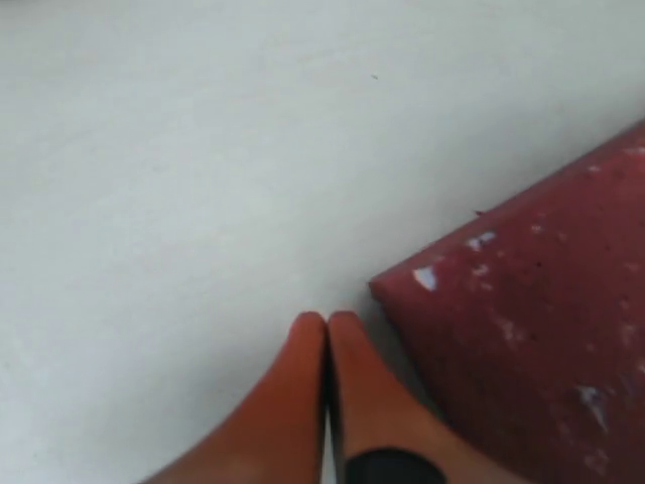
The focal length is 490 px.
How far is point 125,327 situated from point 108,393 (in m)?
0.018

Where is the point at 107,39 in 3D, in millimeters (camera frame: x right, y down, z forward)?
(-69, -58, 162)

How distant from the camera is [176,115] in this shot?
0.529ft

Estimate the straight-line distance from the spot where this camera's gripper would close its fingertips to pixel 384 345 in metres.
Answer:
0.042

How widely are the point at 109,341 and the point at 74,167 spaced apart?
0.175 ft

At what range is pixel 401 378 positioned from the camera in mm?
154

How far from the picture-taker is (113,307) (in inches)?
5.74

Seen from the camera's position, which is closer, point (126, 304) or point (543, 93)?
point (126, 304)

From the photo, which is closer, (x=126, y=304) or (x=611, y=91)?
(x=126, y=304)

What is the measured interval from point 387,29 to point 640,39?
10.5 centimetres

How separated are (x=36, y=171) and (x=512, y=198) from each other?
0.489ft

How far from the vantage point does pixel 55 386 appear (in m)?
0.139

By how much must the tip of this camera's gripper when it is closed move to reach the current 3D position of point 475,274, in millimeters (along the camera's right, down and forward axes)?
(36, -19, 1)

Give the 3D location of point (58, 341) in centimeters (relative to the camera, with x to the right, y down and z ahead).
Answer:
(-7.4, 3.4, 14.1)

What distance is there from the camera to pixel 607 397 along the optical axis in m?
0.119

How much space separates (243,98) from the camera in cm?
16.6

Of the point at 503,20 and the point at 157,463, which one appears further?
the point at 503,20

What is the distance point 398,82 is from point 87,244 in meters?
0.116

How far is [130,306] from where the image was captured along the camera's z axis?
0.481 feet

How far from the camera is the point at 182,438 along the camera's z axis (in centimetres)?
14.2

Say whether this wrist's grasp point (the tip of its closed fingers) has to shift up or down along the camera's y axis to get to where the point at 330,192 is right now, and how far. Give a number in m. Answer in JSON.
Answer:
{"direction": "up", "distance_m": 0.041}

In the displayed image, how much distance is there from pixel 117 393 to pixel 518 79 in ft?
0.562

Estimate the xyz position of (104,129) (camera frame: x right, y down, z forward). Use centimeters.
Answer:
(-6.8, -2.8, 15.6)

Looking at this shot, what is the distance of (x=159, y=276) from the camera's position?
5.91 inches

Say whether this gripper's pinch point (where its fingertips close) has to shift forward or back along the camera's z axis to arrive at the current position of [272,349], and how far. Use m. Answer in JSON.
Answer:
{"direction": "forward", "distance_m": 0.032}
